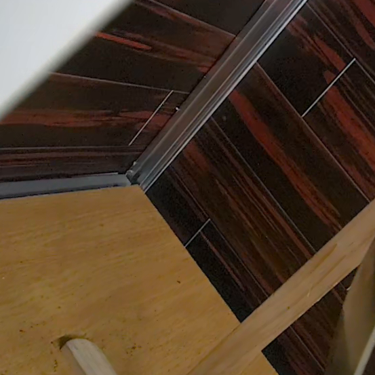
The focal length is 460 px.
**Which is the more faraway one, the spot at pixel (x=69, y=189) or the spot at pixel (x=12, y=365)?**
spot at pixel (x=69, y=189)

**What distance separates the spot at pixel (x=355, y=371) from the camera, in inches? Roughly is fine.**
3

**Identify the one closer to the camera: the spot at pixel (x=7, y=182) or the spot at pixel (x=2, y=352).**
spot at pixel (x=2, y=352)

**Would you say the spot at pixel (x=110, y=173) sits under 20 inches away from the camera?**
No.

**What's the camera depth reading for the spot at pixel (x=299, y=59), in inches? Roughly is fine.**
25

